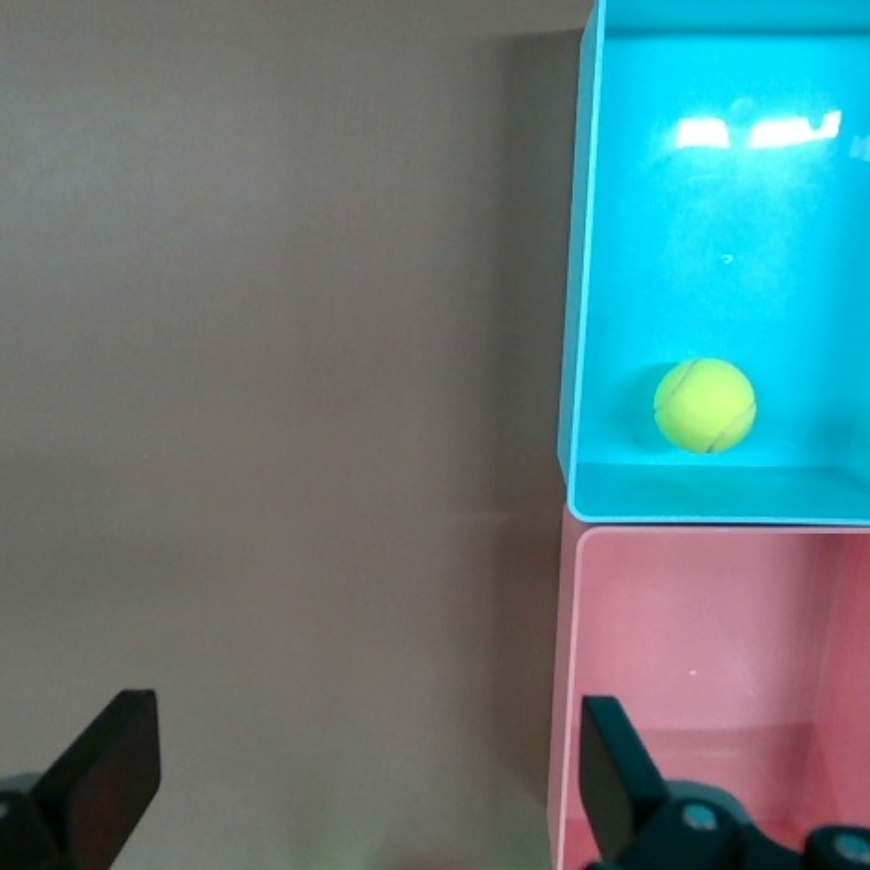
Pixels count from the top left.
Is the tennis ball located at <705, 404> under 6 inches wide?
yes

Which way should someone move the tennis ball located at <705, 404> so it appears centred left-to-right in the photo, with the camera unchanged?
left

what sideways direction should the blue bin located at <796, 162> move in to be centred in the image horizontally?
left

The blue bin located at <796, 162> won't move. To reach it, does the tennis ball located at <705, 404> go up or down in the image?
up

